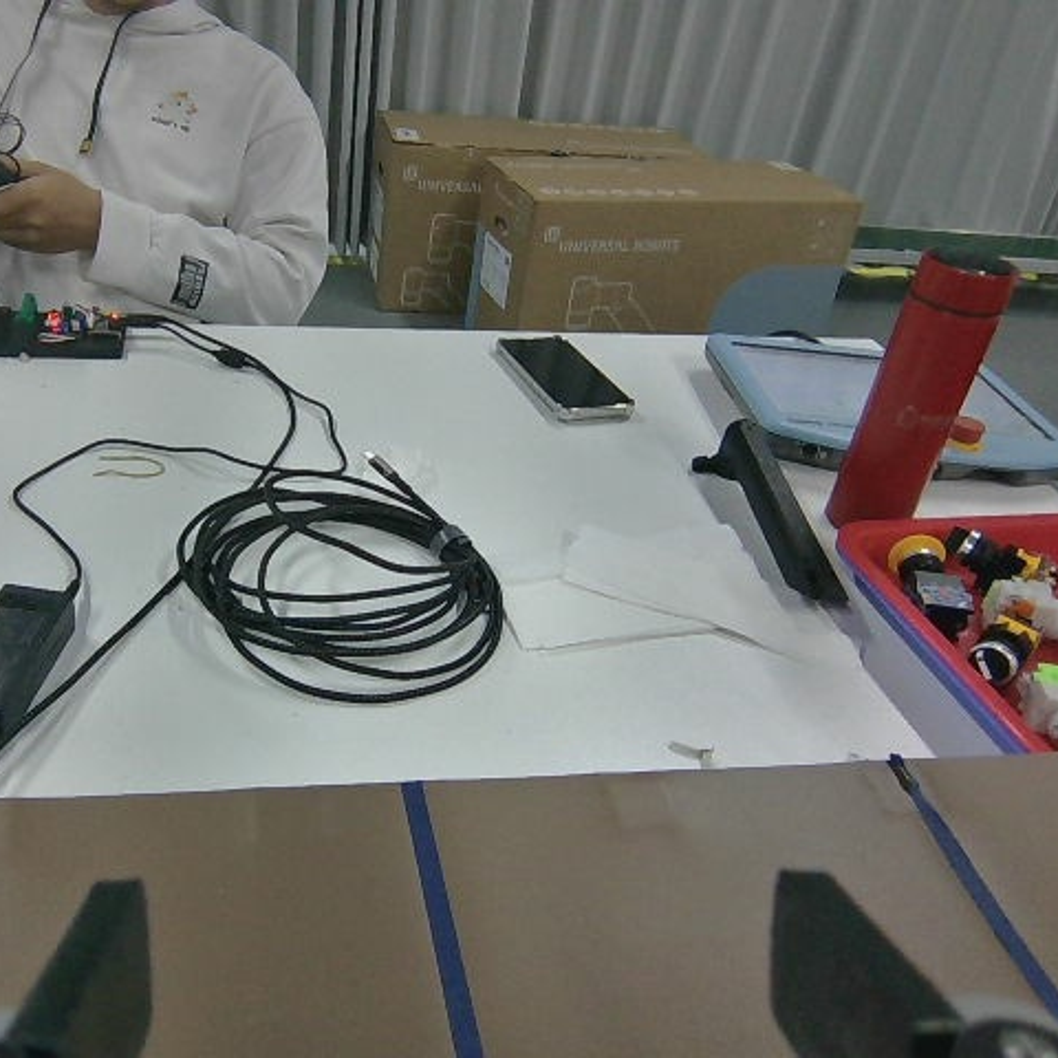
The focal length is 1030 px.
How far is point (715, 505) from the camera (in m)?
0.84
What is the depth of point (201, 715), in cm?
60.3
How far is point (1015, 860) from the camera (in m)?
0.46
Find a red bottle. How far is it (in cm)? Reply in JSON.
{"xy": [959, 292], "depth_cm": 69.6}
